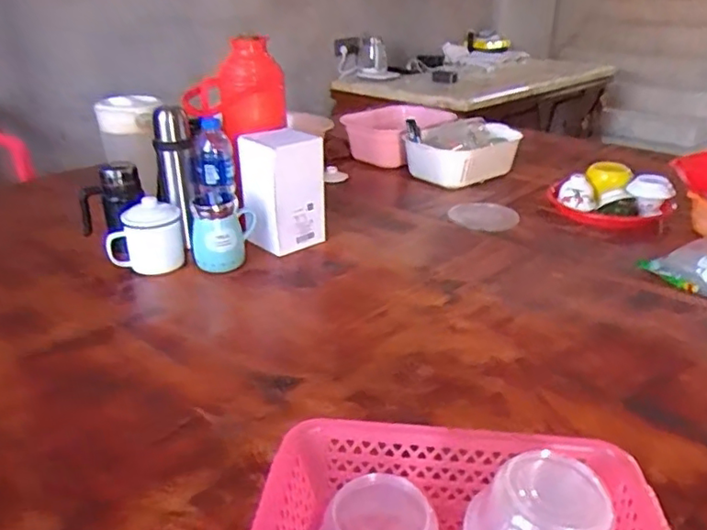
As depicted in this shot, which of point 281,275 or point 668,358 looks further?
point 281,275

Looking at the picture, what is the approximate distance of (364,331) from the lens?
858mm

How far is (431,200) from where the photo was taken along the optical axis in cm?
140.6

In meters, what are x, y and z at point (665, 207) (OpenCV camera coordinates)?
(0.660, -0.121, 1.274)

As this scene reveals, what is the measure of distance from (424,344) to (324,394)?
173 mm

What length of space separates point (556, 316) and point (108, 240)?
2.400 feet

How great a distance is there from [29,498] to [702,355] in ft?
2.70

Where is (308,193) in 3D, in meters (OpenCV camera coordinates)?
(-0.080, -0.130, 1.086)

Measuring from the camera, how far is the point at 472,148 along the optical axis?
1456mm

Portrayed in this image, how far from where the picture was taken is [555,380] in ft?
2.46

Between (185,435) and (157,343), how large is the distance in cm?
20.9

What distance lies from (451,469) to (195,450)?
27.5 cm

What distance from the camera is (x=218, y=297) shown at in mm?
972

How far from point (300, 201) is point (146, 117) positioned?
0.35 metres

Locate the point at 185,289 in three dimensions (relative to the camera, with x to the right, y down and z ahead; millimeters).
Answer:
(-277, 40, 988)

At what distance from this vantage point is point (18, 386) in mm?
752

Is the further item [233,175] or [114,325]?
[233,175]

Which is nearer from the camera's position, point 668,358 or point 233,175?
point 668,358

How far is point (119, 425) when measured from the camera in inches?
26.79

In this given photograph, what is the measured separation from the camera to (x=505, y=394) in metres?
0.72

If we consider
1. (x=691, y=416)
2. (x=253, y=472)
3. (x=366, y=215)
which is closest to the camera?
(x=253, y=472)

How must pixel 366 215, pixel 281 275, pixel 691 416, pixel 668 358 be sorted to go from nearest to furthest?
1. pixel 691 416
2. pixel 668 358
3. pixel 281 275
4. pixel 366 215

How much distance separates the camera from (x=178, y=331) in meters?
0.88
